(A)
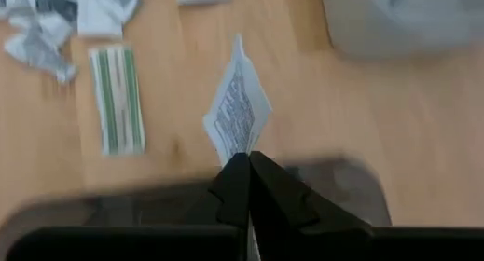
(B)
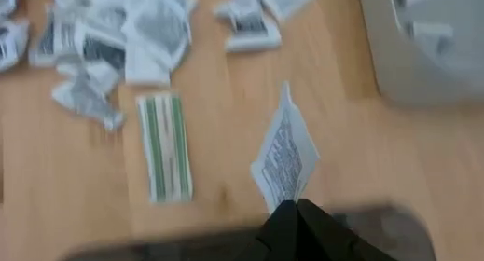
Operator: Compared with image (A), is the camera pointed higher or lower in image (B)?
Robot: higher
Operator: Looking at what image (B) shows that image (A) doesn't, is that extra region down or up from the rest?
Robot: up
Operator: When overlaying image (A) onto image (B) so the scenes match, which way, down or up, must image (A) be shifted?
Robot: down
